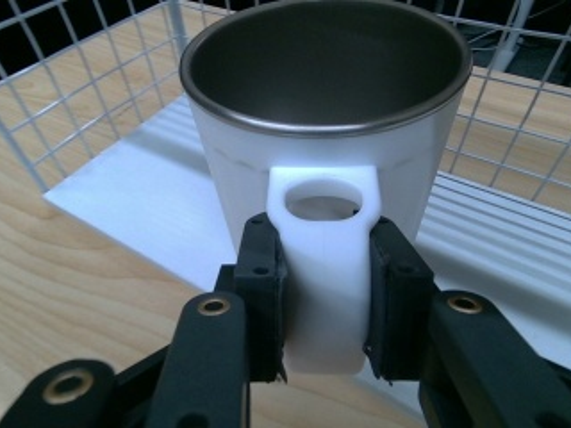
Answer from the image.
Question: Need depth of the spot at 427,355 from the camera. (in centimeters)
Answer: The camera is 7.3 centimeters from the spot at 427,355.

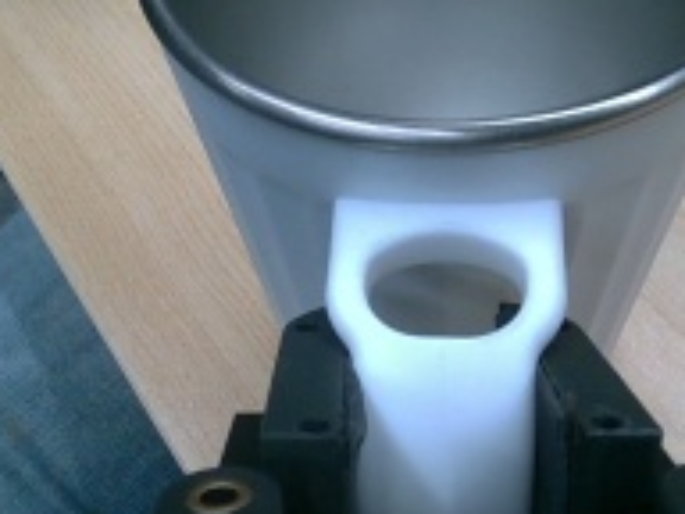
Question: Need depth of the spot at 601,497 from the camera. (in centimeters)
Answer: The camera is 7.0 centimeters from the spot at 601,497.

